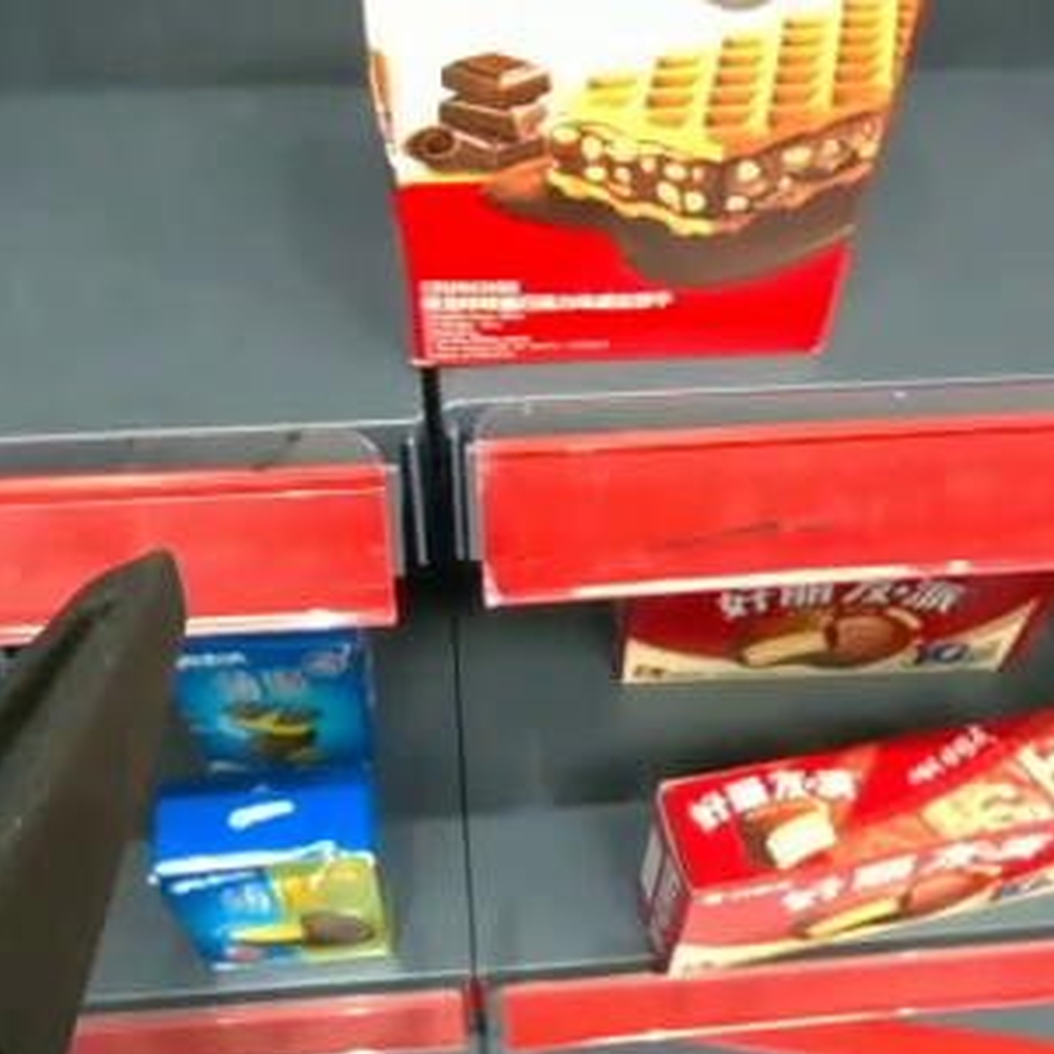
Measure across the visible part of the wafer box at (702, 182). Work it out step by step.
Real size ~ 9.5 cm
Edges: (393, 182), (870, 182)
Apparent size = 870 - 393 = 477 px
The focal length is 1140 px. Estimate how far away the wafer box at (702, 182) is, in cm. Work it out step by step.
Depth = focal length * real size / apparent size = 1140 * 9.5 / 477 = 22.7 cm
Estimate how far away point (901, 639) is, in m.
0.662
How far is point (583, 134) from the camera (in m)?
0.214
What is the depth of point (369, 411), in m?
0.268
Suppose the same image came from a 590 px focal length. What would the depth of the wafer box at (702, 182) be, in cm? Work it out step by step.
Depth = focal length * real size / apparent size = 590 * 9.5 / 477 = 11.8 cm
